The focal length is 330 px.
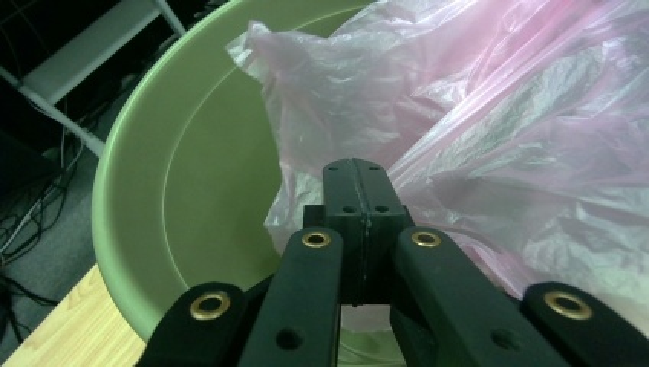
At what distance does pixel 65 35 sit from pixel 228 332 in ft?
6.727

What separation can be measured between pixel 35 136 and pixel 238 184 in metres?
1.834

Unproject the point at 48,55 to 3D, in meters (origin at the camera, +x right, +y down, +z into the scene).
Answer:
(-1.277, -0.591, 1.522)

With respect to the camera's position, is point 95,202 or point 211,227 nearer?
point 95,202

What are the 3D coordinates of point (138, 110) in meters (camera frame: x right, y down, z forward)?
(-0.091, -0.035, 0.161)

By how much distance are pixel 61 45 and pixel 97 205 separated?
194.4cm

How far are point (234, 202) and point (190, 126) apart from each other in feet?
0.172

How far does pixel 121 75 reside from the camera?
6.094 feet

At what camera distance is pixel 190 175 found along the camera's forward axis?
0.183m

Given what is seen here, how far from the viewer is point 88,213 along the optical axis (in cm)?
140.8

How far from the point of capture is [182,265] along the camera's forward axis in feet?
0.477

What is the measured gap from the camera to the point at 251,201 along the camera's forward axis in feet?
0.716

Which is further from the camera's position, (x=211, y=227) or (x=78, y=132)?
(x=78, y=132)

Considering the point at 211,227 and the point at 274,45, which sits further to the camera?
the point at 211,227

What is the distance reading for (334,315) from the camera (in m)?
0.054

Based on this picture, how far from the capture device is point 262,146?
8.91 inches

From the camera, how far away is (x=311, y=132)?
0.473 feet

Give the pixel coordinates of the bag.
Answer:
[490, 138]
